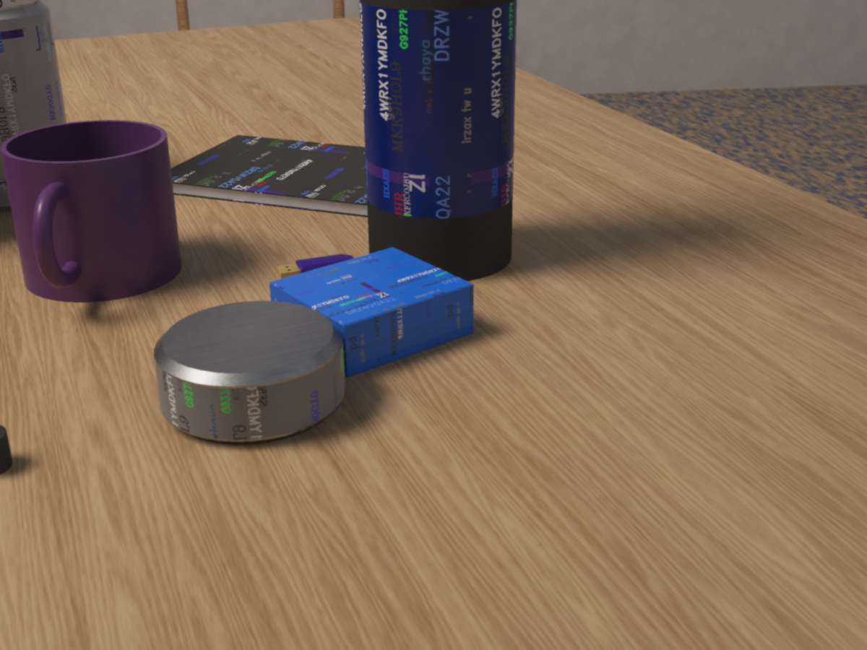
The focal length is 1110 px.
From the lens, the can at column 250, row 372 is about 18.6 inches away.
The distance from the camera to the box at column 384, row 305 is 21.6 inches.
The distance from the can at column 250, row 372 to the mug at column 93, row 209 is 7.6 inches.
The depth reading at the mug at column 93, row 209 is 23.9 inches.
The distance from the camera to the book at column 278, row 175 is 32.0 inches.
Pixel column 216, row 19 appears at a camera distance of 153.7 inches.
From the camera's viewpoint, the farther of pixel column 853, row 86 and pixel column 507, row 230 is pixel column 853, row 86.
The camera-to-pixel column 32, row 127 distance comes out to 29.8 inches.
